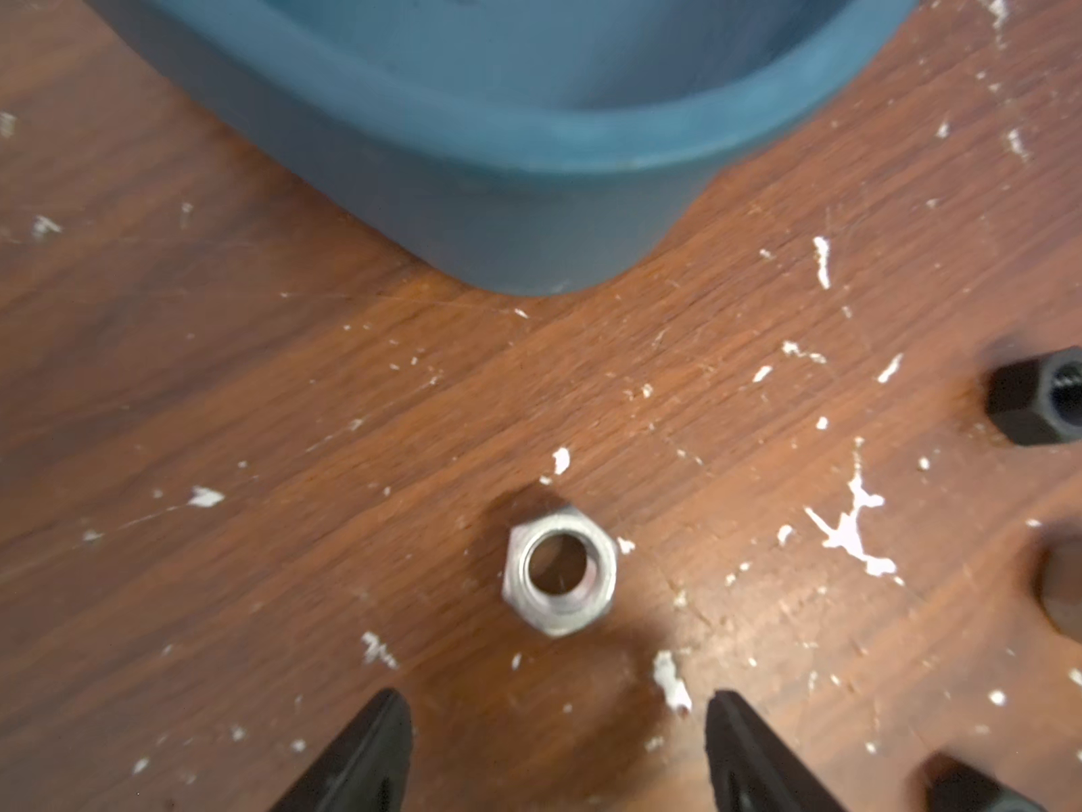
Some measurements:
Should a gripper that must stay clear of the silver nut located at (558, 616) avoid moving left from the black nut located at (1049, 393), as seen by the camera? Yes
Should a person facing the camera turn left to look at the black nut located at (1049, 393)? Yes
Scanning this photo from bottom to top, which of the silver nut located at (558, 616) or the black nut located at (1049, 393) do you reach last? The black nut
